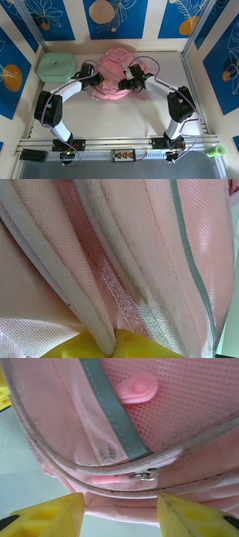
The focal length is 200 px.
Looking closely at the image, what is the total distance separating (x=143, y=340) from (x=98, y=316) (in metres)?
0.024

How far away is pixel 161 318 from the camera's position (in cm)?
8.7

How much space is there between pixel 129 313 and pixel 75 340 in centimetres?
2.6

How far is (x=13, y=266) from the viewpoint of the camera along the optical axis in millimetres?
64

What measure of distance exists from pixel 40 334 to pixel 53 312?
0.016m

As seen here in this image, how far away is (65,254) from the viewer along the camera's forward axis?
61mm

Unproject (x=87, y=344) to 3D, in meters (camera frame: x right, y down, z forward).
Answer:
(-0.012, 0.029, 0.075)

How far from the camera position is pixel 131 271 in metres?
0.075

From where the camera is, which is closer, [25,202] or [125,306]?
[25,202]

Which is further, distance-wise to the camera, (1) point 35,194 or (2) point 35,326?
(2) point 35,326

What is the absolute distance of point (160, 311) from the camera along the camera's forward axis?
0.086 metres

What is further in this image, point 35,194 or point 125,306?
point 125,306

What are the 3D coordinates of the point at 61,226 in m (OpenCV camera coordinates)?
(-0.018, -0.014, 0.061)

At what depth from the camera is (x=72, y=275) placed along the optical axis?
63mm

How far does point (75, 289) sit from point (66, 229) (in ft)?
0.065

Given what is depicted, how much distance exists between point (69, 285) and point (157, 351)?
39mm

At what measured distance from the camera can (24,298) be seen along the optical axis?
0.066 metres

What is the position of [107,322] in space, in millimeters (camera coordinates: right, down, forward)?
(-4, 19, 70)

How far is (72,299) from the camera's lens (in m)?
0.063

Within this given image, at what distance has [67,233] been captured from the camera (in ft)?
0.205
